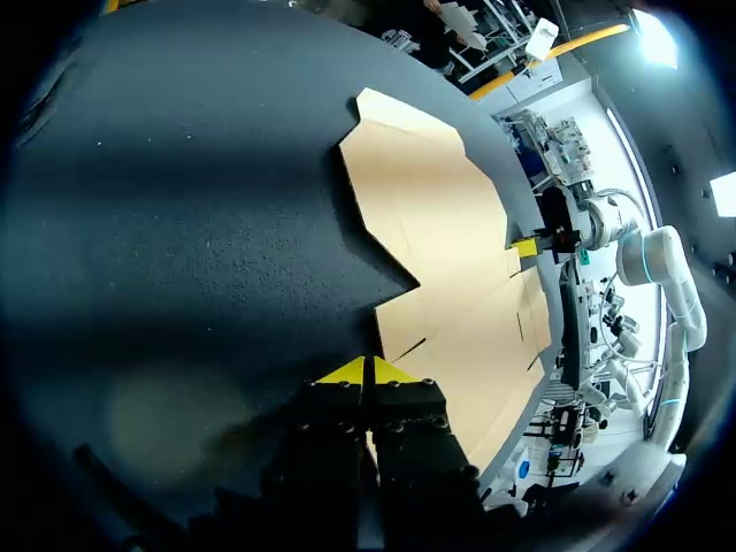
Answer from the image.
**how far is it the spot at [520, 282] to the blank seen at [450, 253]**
It comes to 186 millimeters.

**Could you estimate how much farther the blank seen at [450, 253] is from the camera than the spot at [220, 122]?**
Approximately 97 millimeters.

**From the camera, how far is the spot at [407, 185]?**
185 millimeters or so.

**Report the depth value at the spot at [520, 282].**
305 millimeters from the camera.

